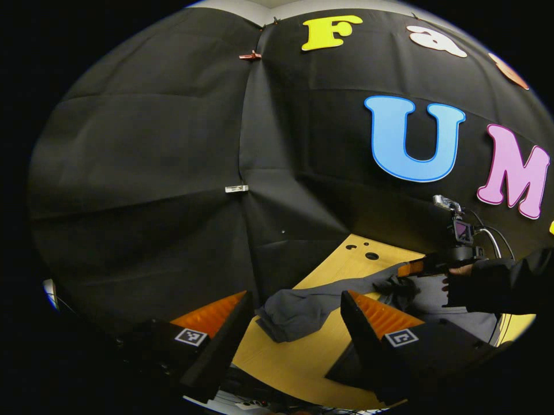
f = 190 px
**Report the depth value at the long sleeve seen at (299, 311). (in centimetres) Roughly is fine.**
I'd estimate 37 cm.

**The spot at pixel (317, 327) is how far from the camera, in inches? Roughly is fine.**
Somewhere near 13 in.

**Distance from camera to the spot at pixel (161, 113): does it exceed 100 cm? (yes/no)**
No.

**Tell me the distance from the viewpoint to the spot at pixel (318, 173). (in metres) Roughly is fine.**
0.69 m or so.

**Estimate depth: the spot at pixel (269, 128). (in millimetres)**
Roughly 682 mm.

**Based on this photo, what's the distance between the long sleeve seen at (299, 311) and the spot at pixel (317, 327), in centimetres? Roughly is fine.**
It comes to 6 cm.

